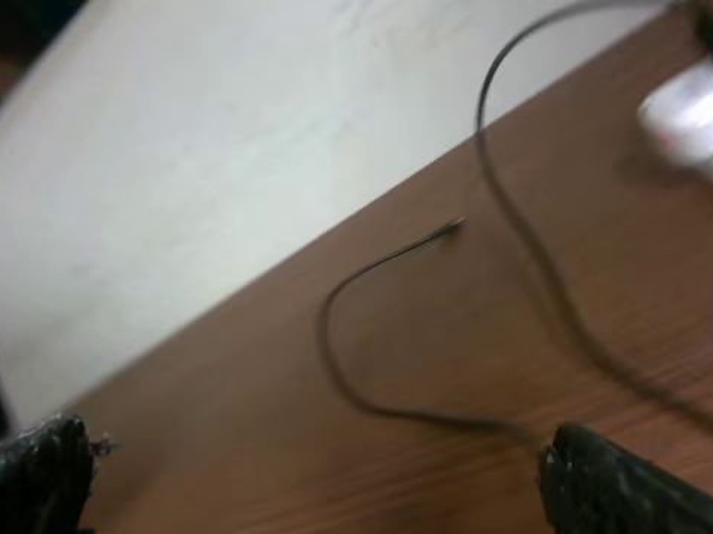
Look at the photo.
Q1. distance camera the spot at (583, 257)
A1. 0.338 metres

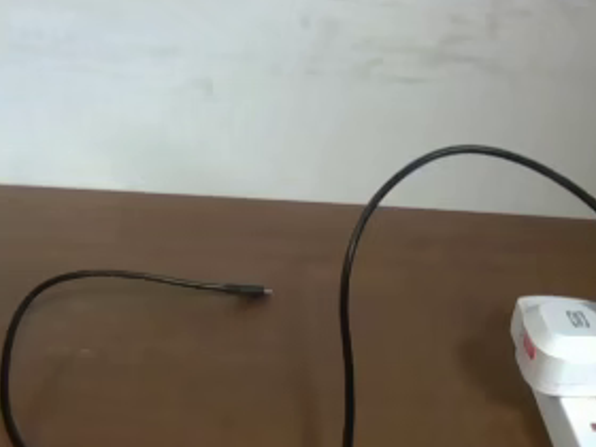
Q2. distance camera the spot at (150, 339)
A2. 0.425 metres

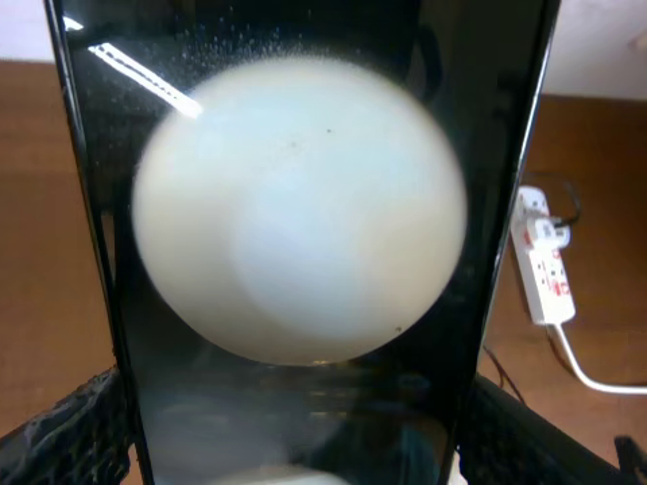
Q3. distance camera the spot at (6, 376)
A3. 0.429 metres

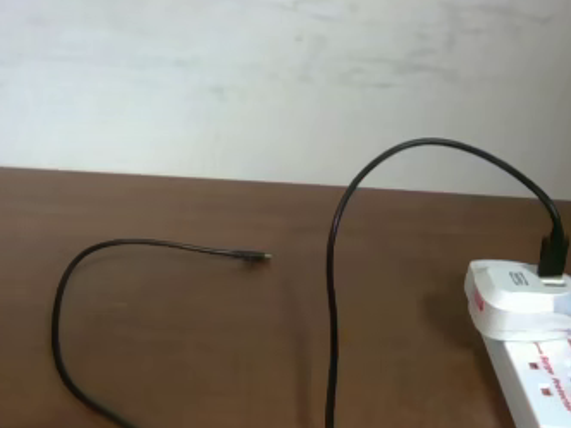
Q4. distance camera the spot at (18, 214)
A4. 0.535 metres

